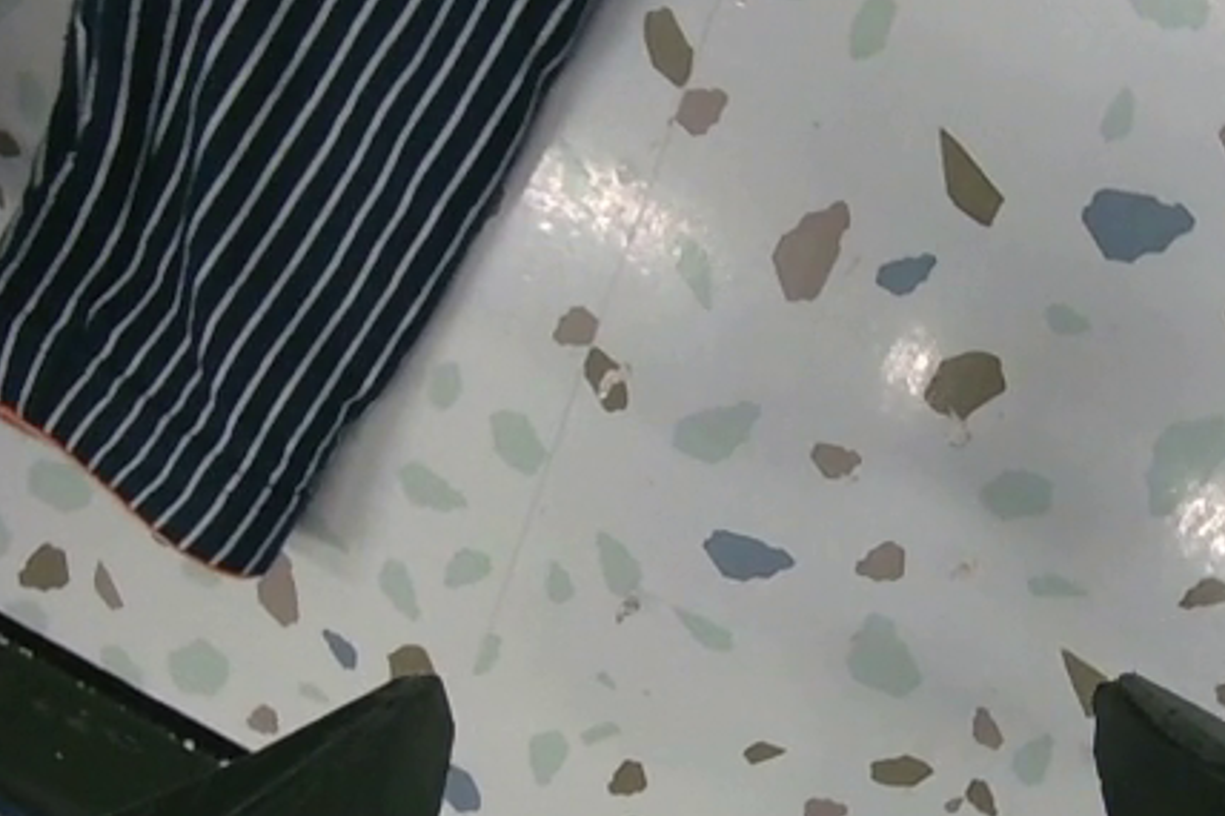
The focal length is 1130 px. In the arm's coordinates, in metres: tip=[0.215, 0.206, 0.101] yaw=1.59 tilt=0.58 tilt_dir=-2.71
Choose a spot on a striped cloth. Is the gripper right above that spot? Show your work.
Striped cloth: pixel (316, 44)
Where the gripper would land: (883, 494)
Gap right in the picture: about -0.108 m
Gap up in the picture: about 0.087 m
Picture right, in the arm's axes = (cos(yaw), sin(yaw)) = (cos(1.59), sin(1.59)) = (-0.019, 1.000)
Picture up, in the arm's axes = (-sin(yaw), cos(yaw)) = (-1.000, -0.019)
Move = gap right * picture right + gap up * picture up = -0.108 * (-0.019, 1.000) + 0.087 * (-1.000, -0.019) = (-0.085, -0.110) m
Target = tip + move = (0.215, 0.206) + (-0.085, -0.110) = (0.130, 0.096) m
Length of the move = sqrt((-0.085)^2 + (-0.110)^2) = 0.139 m
Lined up (within 0.02 m)? 0.139 >= 0.02, so no
